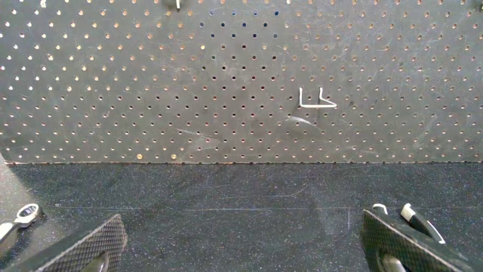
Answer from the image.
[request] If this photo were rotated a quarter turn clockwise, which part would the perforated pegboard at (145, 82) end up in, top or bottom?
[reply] Top
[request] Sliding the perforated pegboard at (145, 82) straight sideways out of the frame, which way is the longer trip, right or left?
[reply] Right
